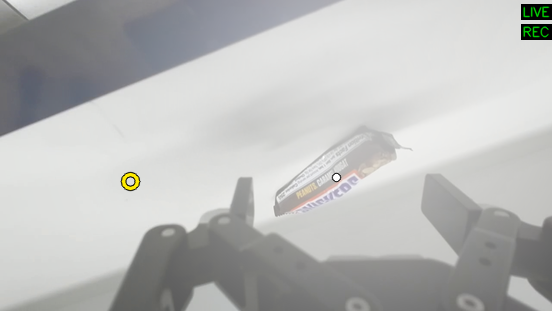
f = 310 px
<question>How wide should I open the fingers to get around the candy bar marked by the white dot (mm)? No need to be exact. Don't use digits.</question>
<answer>Thirty-four millimetres</answer>
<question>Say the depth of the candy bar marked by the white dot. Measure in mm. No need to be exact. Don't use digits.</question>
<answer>Two hundred thirty-one millimetres</answer>
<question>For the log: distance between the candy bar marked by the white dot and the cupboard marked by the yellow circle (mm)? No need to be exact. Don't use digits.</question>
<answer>One hundred thirty-nine millimetres</answer>
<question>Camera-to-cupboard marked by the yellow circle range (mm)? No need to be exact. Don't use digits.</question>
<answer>One hundred ninety-seven millimetres</answer>
